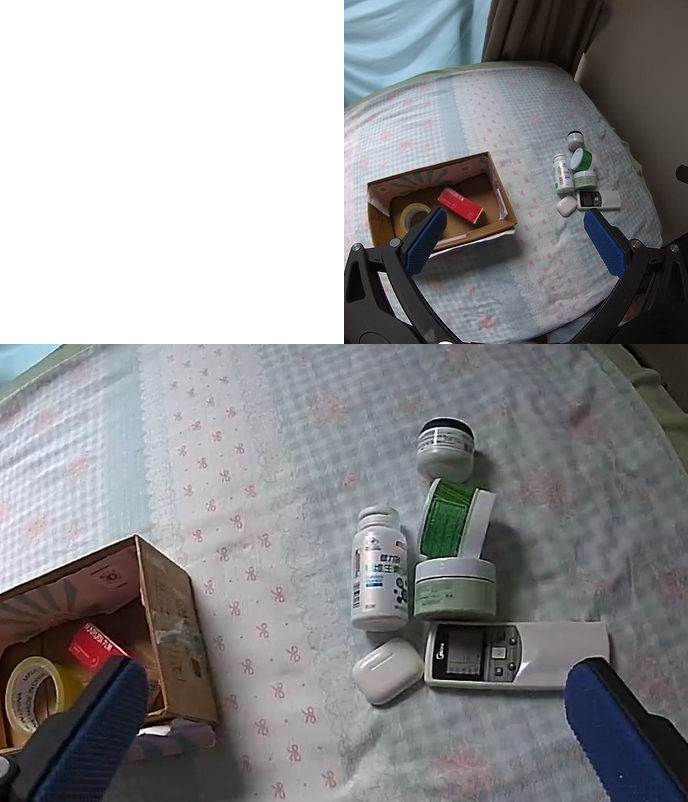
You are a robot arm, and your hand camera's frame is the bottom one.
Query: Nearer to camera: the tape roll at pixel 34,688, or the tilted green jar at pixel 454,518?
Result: Should be the tilted green jar.
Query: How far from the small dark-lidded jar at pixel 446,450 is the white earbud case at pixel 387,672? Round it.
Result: approx 8 in
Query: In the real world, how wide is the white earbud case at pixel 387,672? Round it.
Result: Close to 2 in.
